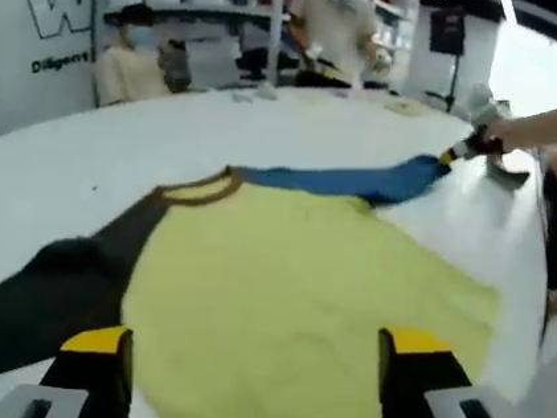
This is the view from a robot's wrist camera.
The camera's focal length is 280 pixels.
hey which is further back, the collar at (196,189) or the garment at (289,327)
A) the garment
B) the collar

B

Given the dark sleeve at (24,314) and the point at (44,98), return the one closer to the camera.
A) the dark sleeve at (24,314)
B) the point at (44,98)

A

What's the camera's distance to the point at (24,192)?
A) 198 millimetres
B) 336 millimetres

B

In three-dimensional space, how far apart are the dark sleeve at (24,314) and the collar at (196,189)?
A) 141 millimetres
B) 201 millimetres
C) 288 millimetres
D) 98 millimetres

C

i need the depth for the point at (453,140)
A) 446 millimetres
B) 923 millimetres
C) 1329 millimetres
D) 642 millimetres

B

Depth check: which is nearer the camera, the point at (361,4) or the point at (39,70)?
A) the point at (361,4)
B) the point at (39,70)

A

What's the camera depth reading for the point at (476,214)?
A) 455 millimetres
B) 680 millimetres

A

What's the distance to the point at (386,196) from the camera position?
A) 441 millimetres
B) 263 millimetres

A

